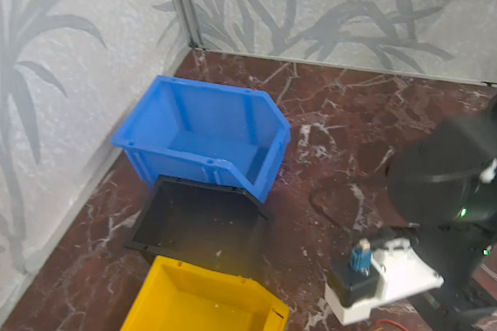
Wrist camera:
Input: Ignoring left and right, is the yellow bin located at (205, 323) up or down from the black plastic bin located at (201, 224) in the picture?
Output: Down.
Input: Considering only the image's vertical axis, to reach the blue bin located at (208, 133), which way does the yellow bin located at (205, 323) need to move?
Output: Up.
